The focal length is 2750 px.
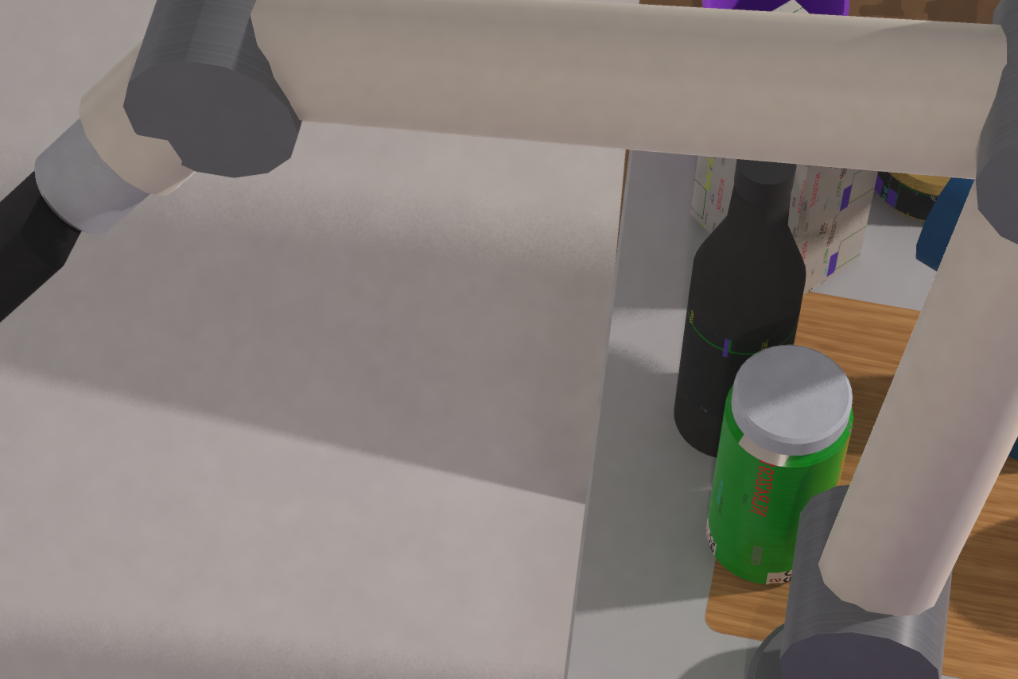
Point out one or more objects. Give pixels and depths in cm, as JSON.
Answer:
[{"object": "jar", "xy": [775, 457], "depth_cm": 139.7}]

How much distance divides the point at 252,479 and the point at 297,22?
4.718 ft

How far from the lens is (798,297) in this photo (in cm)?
144.3

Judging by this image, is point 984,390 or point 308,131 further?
point 308,131

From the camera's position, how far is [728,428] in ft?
4.629

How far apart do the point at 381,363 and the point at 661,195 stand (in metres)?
1.027

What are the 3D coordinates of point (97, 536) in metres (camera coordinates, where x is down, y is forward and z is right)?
(0.181, 2.535, -0.379)

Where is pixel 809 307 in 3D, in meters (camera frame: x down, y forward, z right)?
(-0.019, 1.608, 0.175)

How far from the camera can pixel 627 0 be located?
9.598ft

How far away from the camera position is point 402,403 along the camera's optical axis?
2.626 meters

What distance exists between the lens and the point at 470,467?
258.7 centimetres

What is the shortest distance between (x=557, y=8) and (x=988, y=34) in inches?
7.27

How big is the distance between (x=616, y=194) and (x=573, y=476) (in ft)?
1.114

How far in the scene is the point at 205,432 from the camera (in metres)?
2.602

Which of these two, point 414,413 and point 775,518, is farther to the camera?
point 414,413

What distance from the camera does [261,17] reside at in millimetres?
1178

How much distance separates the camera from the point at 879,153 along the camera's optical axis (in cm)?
105.0

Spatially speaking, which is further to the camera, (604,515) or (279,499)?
(279,499)
